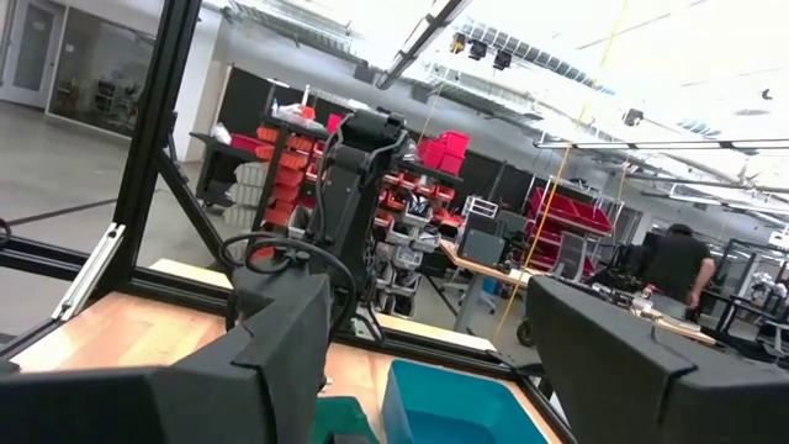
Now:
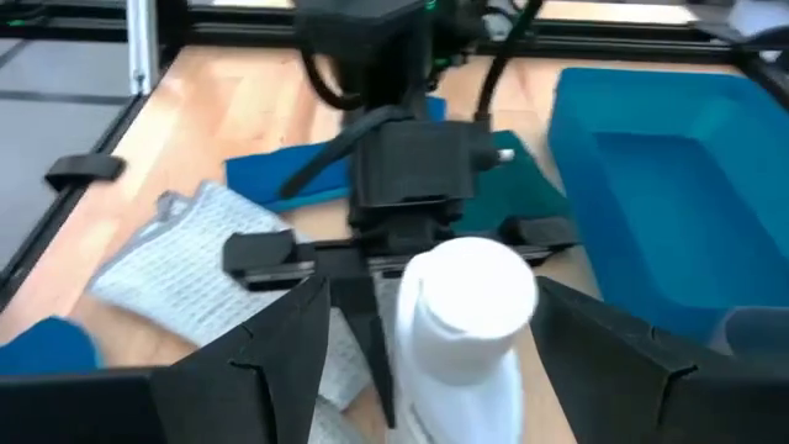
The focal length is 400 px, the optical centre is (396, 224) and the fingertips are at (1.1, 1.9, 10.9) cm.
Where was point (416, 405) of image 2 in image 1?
out of view
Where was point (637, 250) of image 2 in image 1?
out of view
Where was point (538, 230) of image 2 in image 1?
[344, 440]
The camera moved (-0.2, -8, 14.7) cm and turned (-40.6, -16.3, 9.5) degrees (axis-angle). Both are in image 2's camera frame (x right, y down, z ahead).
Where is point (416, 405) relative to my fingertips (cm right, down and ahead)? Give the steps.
In image 1: out of view, so can't triangulate
Depth by eye ≈ 10.9 cm
Right of the camera = (x - centre x) × depth / focal length = (416 - 396) × 10.9 / 400 = 0.5 cm
Down from the camera = (y - centre y) × depth / focal length = (405 - 224) × 10.9 / 400 = 4.9 cm
Offset = (right, down, depth) - fingertips = (0.5, 4.9, 10.9) - (1.1, 1.9, 10.9) = (-0.6, 3.0, 0.0) cm
Is that point where the fingertips would close? no
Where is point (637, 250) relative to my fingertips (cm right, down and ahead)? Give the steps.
In image 1: out of view, so can't triangulate
Depth by eye ≈ 24.7 cm
Right of the camera ≈ 15.1 cm
Down from the camera ≈ 1.7 cm
Offset = (right, down, depth) - fingertips = (15.1, 1.7, 24.7) - (1.1, 1.9, 10.9) = (14.0, -0.2, 13.8) cm
Is that point where the fingertips would close? no
